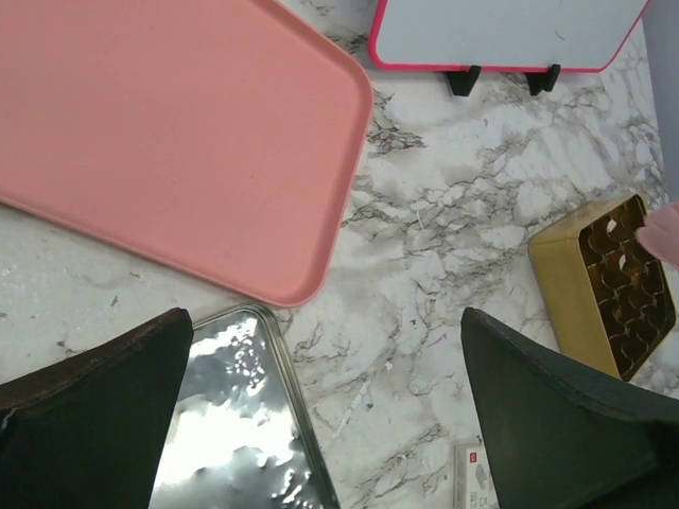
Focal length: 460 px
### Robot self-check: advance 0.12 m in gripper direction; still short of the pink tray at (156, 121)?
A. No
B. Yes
B

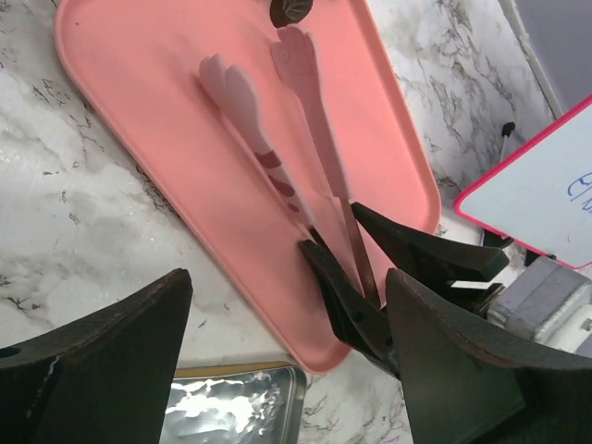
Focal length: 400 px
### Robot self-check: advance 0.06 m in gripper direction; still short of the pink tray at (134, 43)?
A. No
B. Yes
B

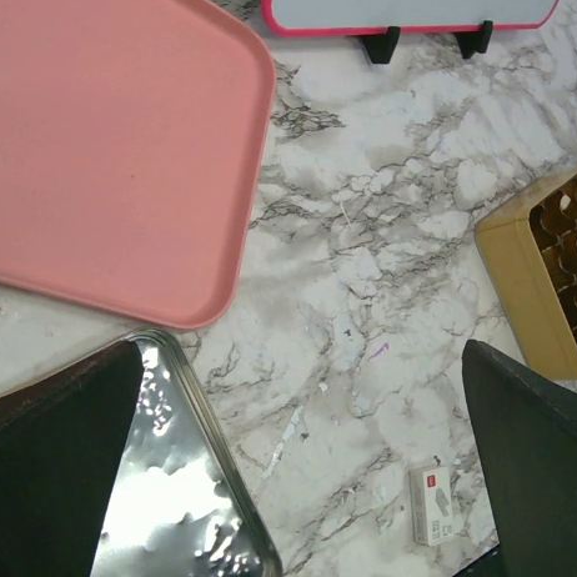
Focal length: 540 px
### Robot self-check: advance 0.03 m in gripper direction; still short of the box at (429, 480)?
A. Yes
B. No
A

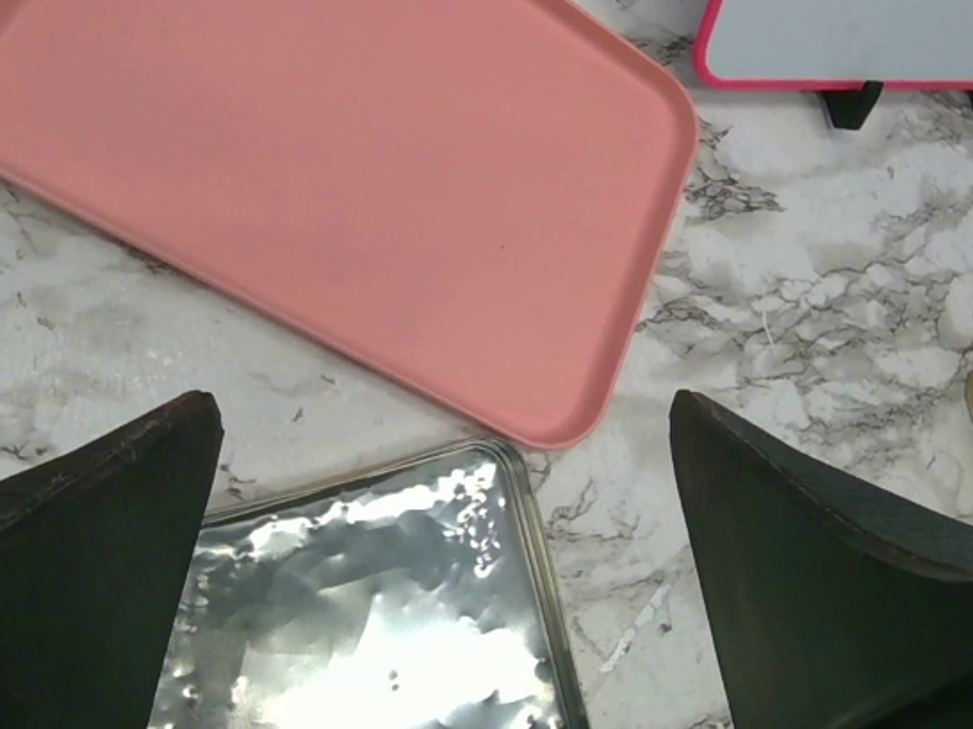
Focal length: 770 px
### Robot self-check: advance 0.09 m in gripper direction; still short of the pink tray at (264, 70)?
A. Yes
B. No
A

